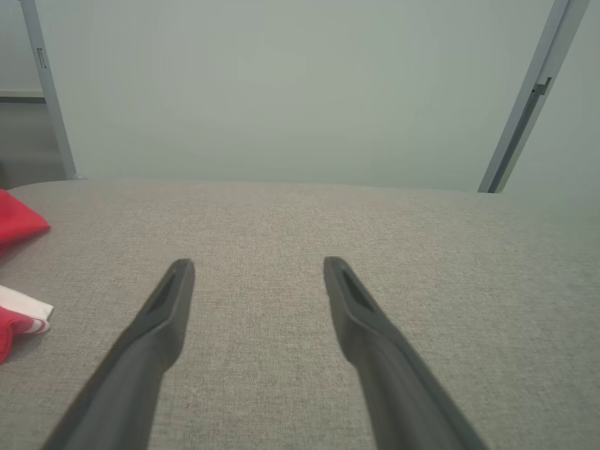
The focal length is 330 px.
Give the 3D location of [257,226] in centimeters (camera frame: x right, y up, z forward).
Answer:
(-4.4, -0.2, 33.4)

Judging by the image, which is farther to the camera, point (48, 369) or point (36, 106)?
point (36, 106)

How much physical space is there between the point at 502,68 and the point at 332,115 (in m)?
0.348

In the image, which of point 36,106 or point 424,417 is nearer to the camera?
point 424,417

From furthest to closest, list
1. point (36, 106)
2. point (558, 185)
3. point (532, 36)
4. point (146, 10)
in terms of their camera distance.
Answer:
point (36, 106) > point (558, 185) > point (532, 36) > point (146, 10)

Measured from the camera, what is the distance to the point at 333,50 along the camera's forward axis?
0.608 meters

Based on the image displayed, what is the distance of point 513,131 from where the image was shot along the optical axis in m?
0.754

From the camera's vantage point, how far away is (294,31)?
0.578 meters

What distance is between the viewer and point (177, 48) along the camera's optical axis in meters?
0.561

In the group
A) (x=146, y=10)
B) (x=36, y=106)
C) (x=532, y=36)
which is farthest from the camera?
(x=36, y=106)

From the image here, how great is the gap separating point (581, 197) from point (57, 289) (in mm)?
1090

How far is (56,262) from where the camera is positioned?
0.258m

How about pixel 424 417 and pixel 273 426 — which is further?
pixel 273 426

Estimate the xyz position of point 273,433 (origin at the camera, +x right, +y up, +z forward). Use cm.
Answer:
(-1.4, -11.1, 17.5)

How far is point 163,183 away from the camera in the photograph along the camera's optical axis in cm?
41.0

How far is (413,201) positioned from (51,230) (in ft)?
1.331

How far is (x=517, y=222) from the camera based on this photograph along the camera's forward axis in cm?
40.8

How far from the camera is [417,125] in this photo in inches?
28.10

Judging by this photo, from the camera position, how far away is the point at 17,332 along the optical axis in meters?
0.178

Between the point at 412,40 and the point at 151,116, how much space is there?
51.8cm

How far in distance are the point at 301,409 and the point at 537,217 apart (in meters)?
0.399

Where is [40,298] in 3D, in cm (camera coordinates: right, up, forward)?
(-19.2, -5.5, 22.3)

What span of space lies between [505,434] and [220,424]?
0.158 metres
